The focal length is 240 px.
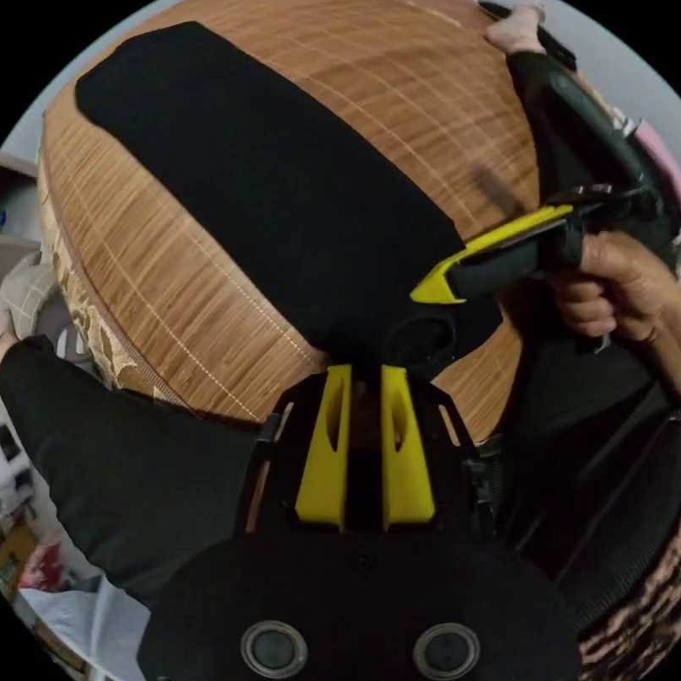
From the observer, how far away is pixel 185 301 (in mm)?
213

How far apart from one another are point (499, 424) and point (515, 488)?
12.3 centimetres

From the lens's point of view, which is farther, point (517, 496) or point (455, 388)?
point (455, 388)

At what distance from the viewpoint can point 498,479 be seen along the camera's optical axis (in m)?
0.197

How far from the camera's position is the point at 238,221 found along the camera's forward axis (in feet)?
0.681

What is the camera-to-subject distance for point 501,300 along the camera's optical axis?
258 millimetres

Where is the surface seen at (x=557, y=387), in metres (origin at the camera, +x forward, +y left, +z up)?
(0.204, -0.256, -0.046)

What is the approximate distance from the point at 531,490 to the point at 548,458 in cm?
4.1

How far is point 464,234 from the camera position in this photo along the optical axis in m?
0.244

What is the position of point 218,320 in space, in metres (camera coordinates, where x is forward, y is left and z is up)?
(0.219, 0.119, 0.022)

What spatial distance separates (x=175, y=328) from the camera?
21.3 cm

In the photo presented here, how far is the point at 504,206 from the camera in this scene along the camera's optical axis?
24.8 cm

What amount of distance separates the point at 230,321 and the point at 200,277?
56 millimetres

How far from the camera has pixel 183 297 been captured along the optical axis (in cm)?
21.3

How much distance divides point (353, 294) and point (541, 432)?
10.48 inches

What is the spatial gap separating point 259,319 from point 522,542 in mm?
327

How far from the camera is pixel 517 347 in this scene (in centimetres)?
27.1

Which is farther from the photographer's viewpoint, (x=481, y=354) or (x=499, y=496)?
(x=481, y=354)

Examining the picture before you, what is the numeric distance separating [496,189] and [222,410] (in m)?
0.430

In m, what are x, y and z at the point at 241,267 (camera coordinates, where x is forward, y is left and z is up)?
(0.218, 0.096, 0.072)

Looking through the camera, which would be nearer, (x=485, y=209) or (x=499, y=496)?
(x=499, y=496)
